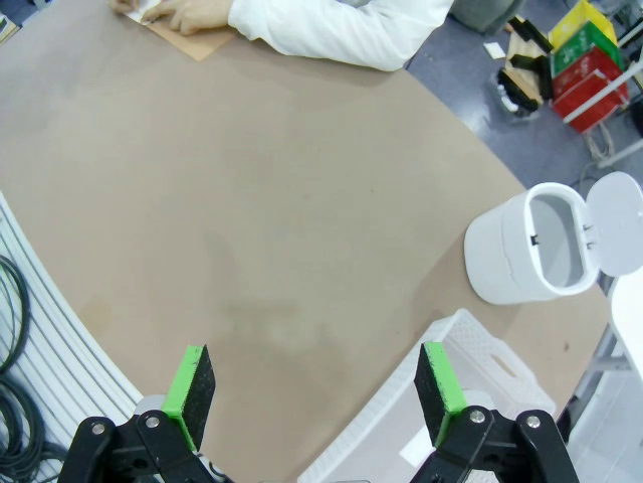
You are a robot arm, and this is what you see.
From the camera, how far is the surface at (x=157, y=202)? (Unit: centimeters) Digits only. 42.6
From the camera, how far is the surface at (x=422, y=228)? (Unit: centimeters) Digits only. 47.8
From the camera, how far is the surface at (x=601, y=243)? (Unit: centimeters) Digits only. 35.1
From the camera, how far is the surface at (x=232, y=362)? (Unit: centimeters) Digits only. 40.3
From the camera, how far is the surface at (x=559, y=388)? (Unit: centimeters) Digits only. 46.5
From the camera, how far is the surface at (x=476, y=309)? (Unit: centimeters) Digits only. 46.7
